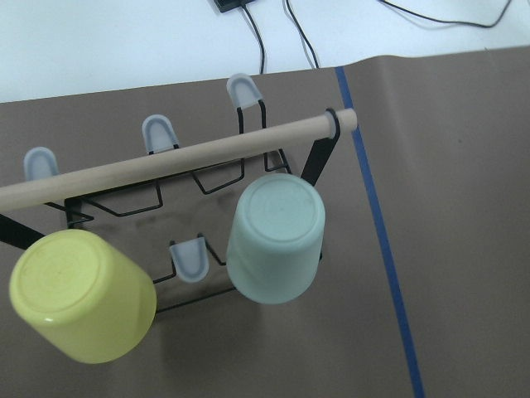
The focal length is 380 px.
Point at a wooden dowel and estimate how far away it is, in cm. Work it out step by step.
Pixel: (79, 182)
Edge pixels: (163, 152), (168, 174)
Apparent size = sqrt((168 - 163)^2 + (174 - 152)^2) = 23 px
True size: about 1.2 cm
Distance from the camera = focal length * true size / apparent size = 380 * 1.2 / 23 = 19.8 cm
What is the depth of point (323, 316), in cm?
37.0
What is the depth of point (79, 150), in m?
0.400
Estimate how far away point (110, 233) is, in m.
0.376
